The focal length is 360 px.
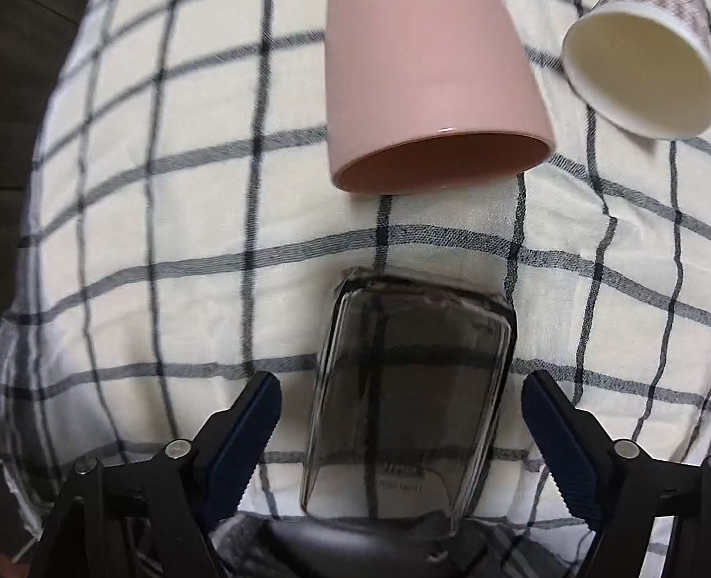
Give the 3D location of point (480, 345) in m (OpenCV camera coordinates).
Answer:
(0.055, 0.025, 0.153)

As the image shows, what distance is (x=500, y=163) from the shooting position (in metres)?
0.124

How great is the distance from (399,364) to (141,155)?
0.170m

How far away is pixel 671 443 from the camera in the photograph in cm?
14.9

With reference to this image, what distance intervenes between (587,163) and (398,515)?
8.29 inches

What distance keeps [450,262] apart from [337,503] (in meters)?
0.145

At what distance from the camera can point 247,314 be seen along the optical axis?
0.537ft

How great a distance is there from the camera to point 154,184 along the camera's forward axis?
0.523ft

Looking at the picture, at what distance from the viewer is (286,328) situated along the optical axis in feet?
0.533

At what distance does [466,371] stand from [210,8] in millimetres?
233

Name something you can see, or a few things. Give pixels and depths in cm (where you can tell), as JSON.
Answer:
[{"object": "checked cloth", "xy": [160, 168], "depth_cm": 15.8}, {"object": "smoky clear glass cup", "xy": [411, 392]}, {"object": "pink cup", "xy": [424, 51], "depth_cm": 7.6}, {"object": "patterned paper cup", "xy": [646, 51], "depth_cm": 8.0}]

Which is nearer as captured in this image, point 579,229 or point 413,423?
point 579,229

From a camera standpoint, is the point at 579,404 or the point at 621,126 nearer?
the point at 621,126

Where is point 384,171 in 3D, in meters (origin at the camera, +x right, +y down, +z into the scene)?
(0.010, -0.044, 0.130)

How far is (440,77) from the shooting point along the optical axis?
75 millimetres

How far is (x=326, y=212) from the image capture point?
153 mm

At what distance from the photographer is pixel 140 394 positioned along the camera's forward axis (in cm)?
18.1
